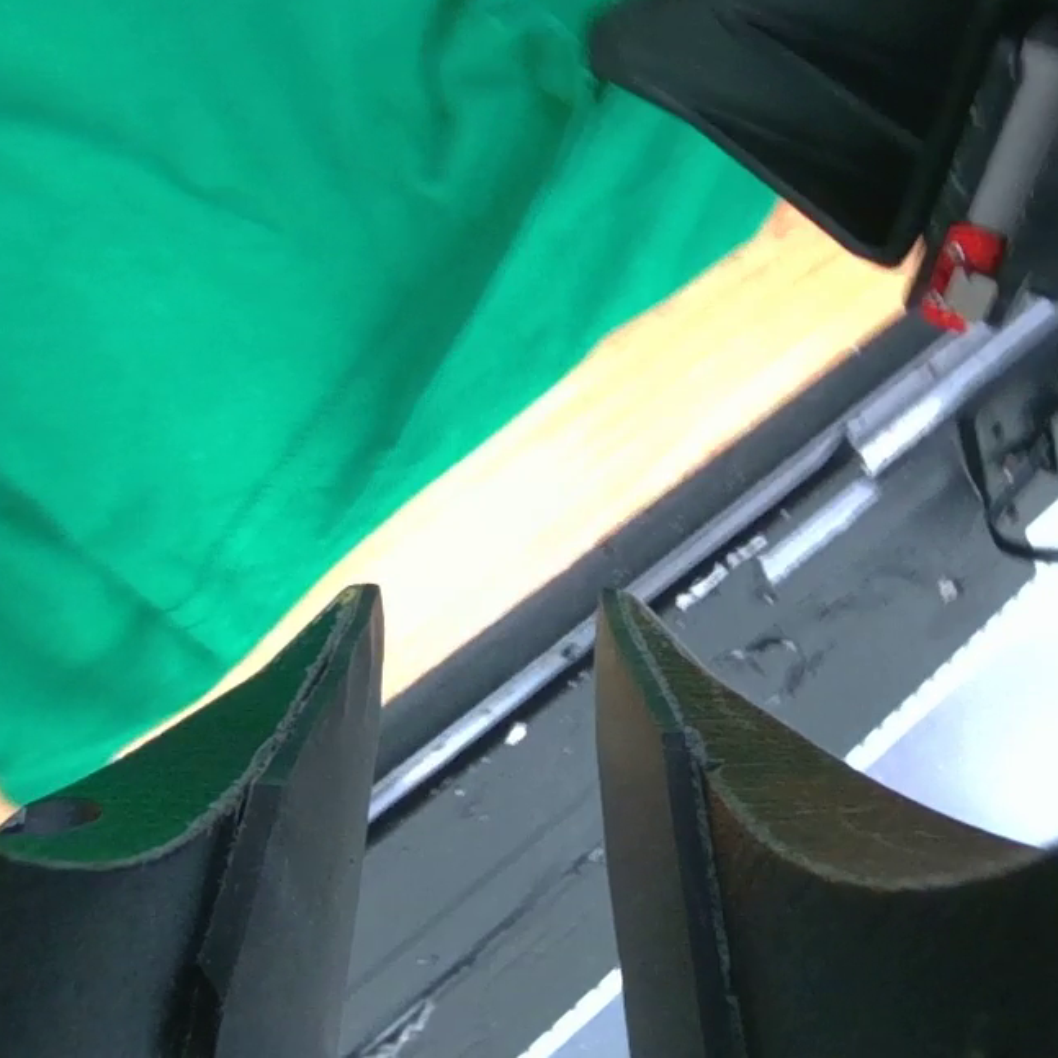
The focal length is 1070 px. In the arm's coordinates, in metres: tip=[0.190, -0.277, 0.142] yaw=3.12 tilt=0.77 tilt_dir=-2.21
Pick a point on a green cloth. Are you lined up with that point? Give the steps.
Green cloth: at (156, 177)
Where the gripper would land if lowered straight down: (234, 431)
Error right in the picture ~ -0.014 m
Error up in the picture ~ 0.060 m
Picture right, in the arm's axes = (cos(yaw), sin(yaw)) = (cos(3.12), sin(3.12)) = (-1.000, 0.022)
Picture up, in the arm's axes = (-sin(yaw), cos(yaw)) = (-0.022, -1.000)
Move = error right * picture right + error up * picture up = -0.014 * (-1.000, 0.022) + 0.060 * (-0.022, -1.000) = (0.013, -0.060) m
Goal = tip + move = (0.190, -0.277) + (0.013, -0.060) = (0.203, -0.337) m
Distance to move = sqrt(0.013**2 + (-0.060)**2) = 0.061 m
Lined up (within 0.02 m)? 0.061 >= 0.02, so no
